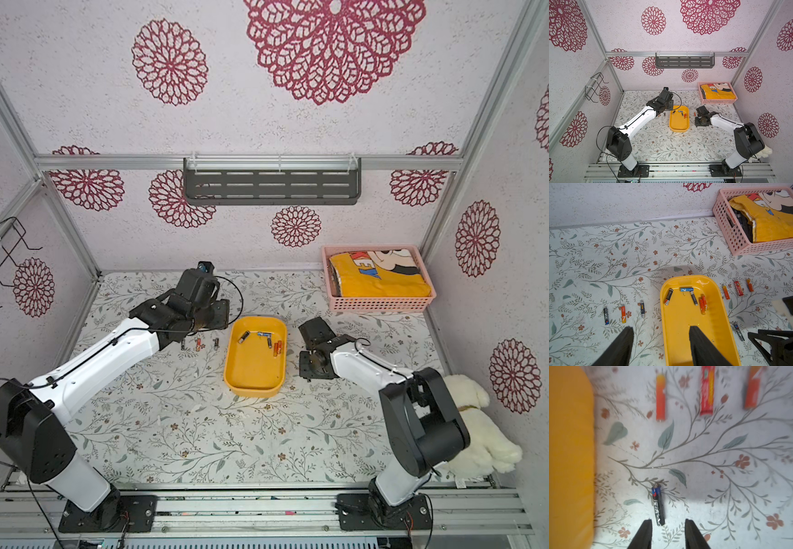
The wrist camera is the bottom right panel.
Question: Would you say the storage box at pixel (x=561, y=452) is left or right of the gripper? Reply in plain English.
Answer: Going by the photo, left.

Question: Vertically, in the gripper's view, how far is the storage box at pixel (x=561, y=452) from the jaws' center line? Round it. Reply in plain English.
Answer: Jog 6 centimeters up.

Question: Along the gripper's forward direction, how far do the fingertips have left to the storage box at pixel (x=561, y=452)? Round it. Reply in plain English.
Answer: 2 centimeters more.

